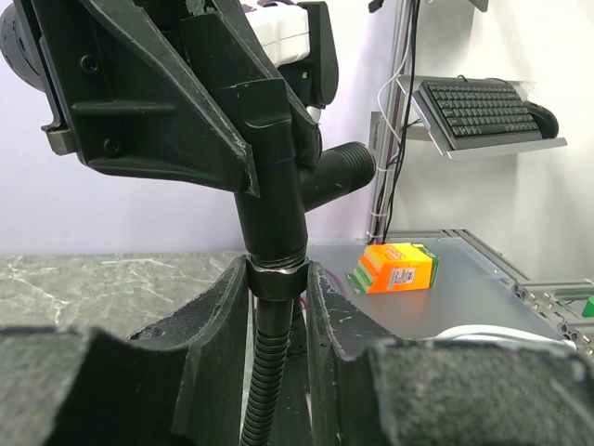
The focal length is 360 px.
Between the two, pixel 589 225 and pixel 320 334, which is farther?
pixel 589 225

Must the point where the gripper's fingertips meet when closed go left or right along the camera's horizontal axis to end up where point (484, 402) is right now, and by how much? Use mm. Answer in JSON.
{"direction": "right", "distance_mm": 22}

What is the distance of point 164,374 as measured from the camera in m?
0.05

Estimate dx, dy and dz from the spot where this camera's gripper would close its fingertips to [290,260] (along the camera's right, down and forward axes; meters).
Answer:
(0.004, -0.005, -0.018)

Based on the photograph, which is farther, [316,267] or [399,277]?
[399,277]

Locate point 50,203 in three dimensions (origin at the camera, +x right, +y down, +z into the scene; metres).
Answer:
(-0.528, -0.046, 0.774)

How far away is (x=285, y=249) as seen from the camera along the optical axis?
0.422 feet

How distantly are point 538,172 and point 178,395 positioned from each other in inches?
46.67

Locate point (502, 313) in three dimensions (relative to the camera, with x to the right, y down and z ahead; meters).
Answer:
(0.373, 0.159, 0.649)

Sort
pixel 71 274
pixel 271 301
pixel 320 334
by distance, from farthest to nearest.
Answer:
1. pixel 71 274
2. pixel 271 301
3. pixel 320 334

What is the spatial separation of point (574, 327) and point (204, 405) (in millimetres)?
724

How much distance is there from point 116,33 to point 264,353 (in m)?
0.12

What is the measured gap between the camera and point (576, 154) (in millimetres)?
992

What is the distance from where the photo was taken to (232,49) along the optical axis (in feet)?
0.45

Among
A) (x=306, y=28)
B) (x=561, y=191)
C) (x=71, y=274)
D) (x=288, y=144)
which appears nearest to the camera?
(x=288, y=144)

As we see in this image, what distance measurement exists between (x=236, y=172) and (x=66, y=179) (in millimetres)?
805

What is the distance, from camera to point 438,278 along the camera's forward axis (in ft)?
2.46

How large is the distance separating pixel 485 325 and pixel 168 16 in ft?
1.96

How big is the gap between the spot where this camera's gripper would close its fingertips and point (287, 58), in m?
0.32

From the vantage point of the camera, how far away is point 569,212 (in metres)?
1.06

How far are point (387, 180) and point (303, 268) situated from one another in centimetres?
72.1

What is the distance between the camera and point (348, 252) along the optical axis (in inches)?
32.92

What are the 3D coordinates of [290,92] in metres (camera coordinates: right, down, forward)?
(-0.002, -0.046, 0.126)

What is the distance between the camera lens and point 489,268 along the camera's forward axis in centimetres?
80.6

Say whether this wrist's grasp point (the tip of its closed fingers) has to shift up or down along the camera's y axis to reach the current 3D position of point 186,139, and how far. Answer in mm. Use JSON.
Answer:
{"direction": "up", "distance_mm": 46}

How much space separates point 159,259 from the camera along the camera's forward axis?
77.9cm
